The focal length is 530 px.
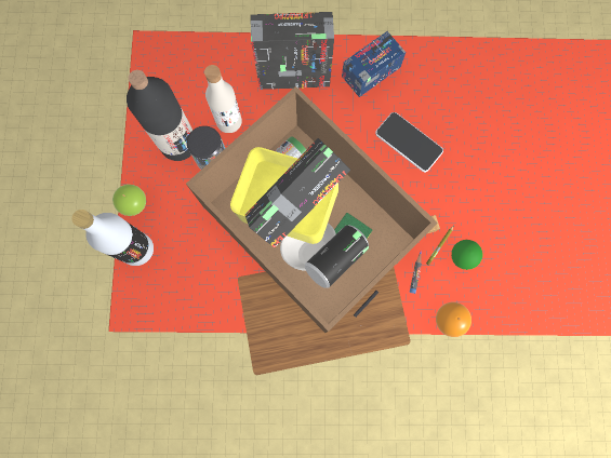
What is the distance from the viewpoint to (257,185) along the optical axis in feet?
3.792

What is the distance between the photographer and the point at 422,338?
76.37 inches

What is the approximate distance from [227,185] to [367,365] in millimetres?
1007

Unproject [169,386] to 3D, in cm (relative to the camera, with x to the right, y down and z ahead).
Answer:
(-48.7, 56.3, 190.5)

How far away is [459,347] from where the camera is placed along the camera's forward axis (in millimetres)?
1933

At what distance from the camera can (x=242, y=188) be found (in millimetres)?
1116

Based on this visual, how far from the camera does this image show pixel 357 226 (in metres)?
1.165

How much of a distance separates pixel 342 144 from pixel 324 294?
0.329 meters

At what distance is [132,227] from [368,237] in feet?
1.635

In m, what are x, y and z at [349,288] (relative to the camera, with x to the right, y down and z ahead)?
(0.098, 0.133, 1.176)

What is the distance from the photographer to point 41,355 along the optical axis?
6.325 ft

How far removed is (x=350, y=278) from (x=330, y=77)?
46.5 centimetres

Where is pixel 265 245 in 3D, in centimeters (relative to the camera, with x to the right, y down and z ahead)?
(-8.9, 3.7, 119.7)

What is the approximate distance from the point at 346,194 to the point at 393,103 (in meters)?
0.256

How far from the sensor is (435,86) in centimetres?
128.2

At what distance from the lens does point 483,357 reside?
1926 millimetres

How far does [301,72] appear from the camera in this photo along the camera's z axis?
3.970ft

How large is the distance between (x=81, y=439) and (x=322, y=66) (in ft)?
5.021
